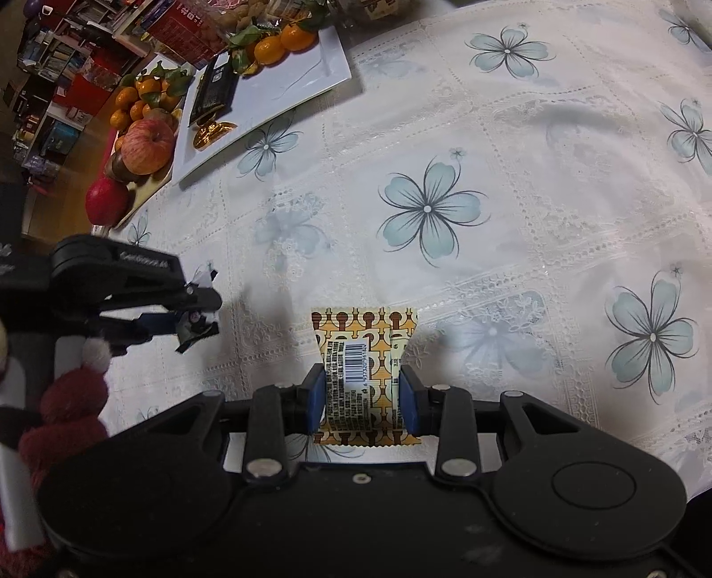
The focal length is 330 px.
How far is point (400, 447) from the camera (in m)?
0.187
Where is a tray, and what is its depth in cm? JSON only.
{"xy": [265, 95], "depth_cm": 32.3}
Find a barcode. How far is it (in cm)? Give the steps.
Location: (354, 352)
Endpoints: (356, 342), (356, 383)
Size in the image = 383 - 342 = 41 px
Physical size ≈ 1.8 cm
Distance = focal length × physical size / size in the image = 330 × 1.8 / 41 = 14.5 cm
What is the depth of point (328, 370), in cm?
13.8
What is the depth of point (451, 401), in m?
0.087
